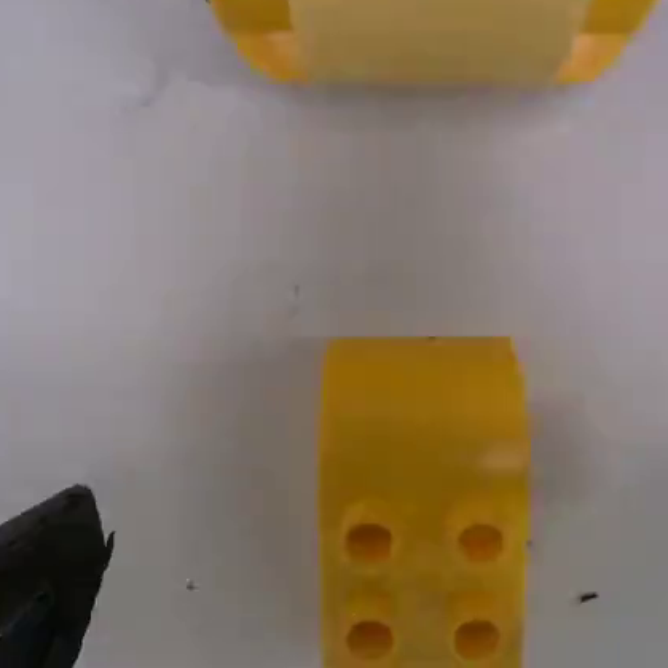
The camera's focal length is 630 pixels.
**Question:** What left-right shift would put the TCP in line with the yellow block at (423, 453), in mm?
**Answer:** Right: 2mm

